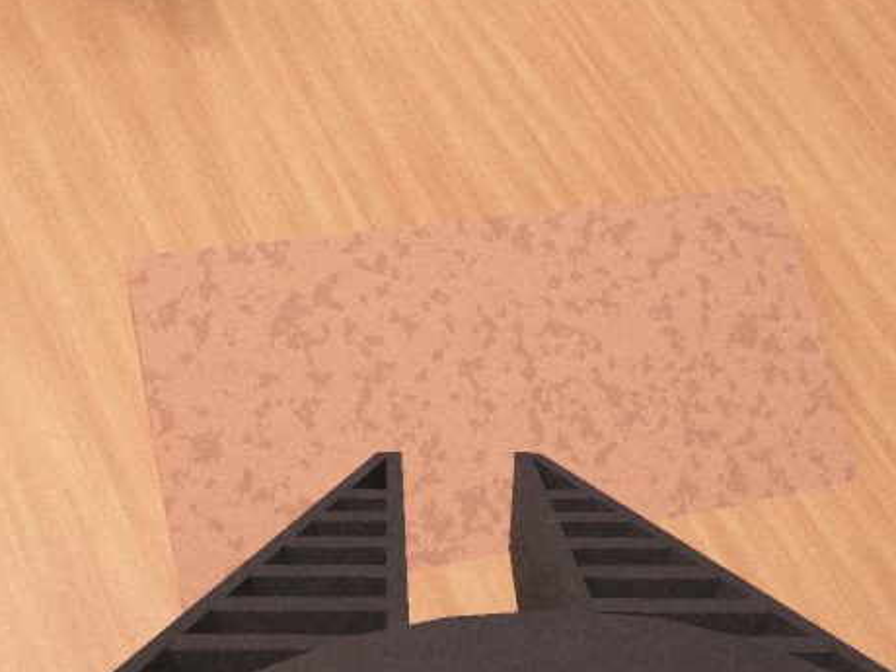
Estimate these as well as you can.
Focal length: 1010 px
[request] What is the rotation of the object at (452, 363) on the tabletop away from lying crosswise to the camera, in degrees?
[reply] 16 deg
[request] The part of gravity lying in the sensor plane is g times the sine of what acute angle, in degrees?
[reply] 31 deg
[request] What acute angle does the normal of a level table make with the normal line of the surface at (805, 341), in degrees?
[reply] 14 deg
